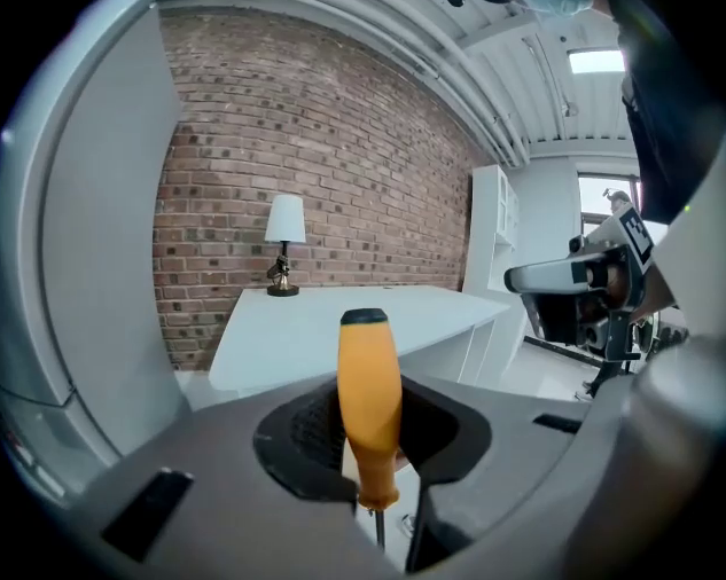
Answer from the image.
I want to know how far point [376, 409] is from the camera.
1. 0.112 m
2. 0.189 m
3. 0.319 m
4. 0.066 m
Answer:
4. 0.066 m
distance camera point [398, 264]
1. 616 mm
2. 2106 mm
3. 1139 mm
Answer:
3. 1139 mm
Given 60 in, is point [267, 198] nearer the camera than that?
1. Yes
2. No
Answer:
1. Yes
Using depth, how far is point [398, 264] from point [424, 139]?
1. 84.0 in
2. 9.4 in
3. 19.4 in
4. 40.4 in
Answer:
4. 40.4 in
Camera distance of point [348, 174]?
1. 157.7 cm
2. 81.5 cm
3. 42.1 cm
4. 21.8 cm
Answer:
2. 81.5 cm
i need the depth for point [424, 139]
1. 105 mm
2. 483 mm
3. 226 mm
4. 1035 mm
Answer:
4. 1035 mm
